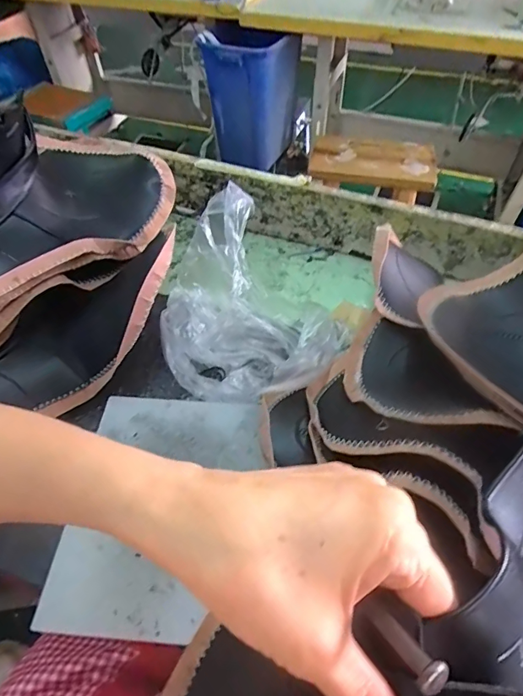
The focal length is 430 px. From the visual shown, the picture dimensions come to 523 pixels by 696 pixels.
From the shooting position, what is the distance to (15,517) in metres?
0.210

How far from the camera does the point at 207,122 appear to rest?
1644 mm

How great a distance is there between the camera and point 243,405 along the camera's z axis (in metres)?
0.425

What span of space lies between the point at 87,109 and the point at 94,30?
0.993m

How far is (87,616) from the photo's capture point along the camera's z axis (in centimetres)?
31.8

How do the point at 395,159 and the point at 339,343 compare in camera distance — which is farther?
the point at 395,159

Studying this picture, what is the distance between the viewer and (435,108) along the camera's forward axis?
1993 millimetres

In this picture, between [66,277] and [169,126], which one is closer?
[66,277]

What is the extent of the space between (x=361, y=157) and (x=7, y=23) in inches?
57.70

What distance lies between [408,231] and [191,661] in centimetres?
53.0

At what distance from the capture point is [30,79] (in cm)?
198.8

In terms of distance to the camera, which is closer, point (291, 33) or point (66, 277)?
point (66, 277)

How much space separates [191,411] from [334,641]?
0.302m

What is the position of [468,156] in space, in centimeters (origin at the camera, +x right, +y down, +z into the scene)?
(87.9, -81.3, 182.7)

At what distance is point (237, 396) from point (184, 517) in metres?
0.274

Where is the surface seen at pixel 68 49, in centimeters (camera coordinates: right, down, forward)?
(-89.5, -138.5, 199.4)

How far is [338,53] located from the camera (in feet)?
5.531

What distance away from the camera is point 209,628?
29.7 cm

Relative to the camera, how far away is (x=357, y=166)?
126.6cm

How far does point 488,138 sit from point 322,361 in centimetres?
183.6

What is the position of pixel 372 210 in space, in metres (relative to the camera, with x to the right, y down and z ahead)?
(0.148, -0.185, 0.575)

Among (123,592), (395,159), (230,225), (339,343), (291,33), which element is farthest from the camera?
(291,33)

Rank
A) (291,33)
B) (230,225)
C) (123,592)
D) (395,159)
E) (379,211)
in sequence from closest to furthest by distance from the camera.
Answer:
(123,592)
(230,225)
(379,211)
(395,159)
(291,33)
